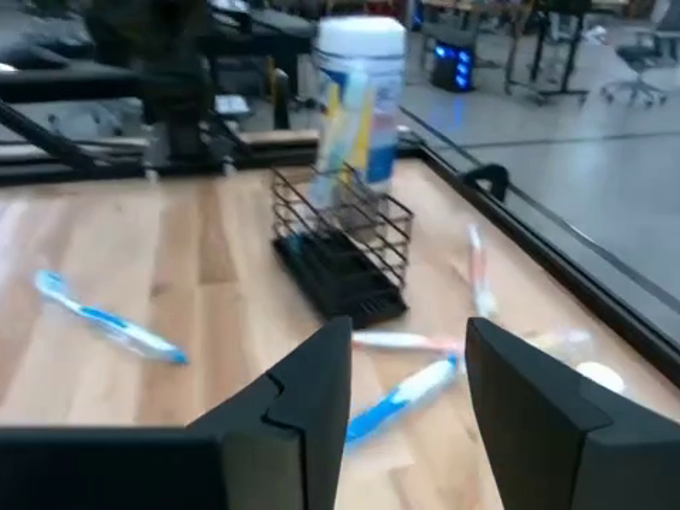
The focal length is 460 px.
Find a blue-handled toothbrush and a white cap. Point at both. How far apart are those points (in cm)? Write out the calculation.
Blue-handled toothbrush: pixel (131, 335), depth ≈ 36.8 cm
White cap: pixel (354, 36), depth ≈ 53.1 cm
Offset in the image plane ≈ 36.5 cm
Depth offset = 53.1 − 36.8 = 16.3 cm
Straight-line distance = √(offset in the image plane² + depth offset²) = √(36.5² + 16.3²) = 40.0 cm
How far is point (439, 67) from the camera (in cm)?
477.7
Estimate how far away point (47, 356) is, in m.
0.357
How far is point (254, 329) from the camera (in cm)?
39.6
